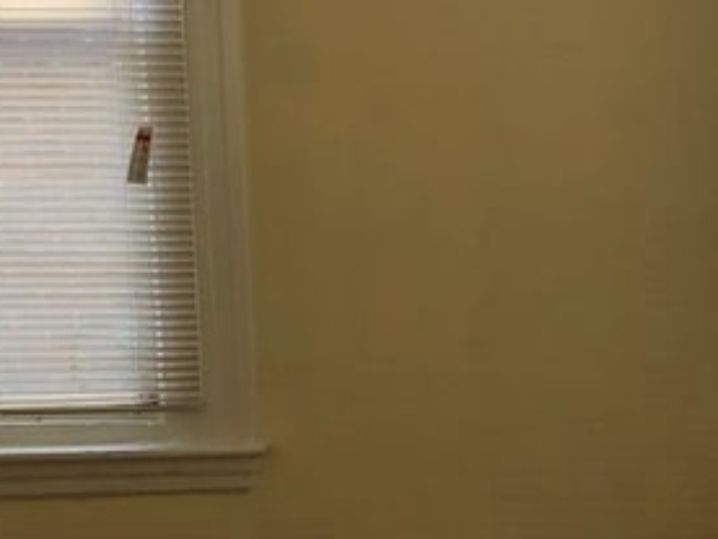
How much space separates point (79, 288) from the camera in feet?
10.3

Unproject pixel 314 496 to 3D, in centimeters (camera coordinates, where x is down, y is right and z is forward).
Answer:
(45, -9, 315)

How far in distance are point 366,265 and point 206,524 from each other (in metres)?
0.62

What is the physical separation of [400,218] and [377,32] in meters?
0.35

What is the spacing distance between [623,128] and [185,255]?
871 millimetres

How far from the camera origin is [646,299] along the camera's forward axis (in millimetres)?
2931

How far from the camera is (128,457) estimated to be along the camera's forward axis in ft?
10.3

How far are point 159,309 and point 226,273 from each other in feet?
0.51

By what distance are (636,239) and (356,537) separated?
0.81m

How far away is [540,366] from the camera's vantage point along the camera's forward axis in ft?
9.85

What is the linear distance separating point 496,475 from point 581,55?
31.8 inches

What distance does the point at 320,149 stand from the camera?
305cm

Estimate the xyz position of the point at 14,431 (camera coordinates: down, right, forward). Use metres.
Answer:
(0.32, -0.68, 3.19)

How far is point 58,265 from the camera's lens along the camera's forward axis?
3.13m

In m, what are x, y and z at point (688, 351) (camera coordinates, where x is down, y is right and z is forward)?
(0.15, 0.61, 2.92)

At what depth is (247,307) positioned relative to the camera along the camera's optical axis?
10.2 ft

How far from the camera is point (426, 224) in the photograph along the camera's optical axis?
9.92 feet

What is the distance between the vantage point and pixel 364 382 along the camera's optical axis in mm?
3093
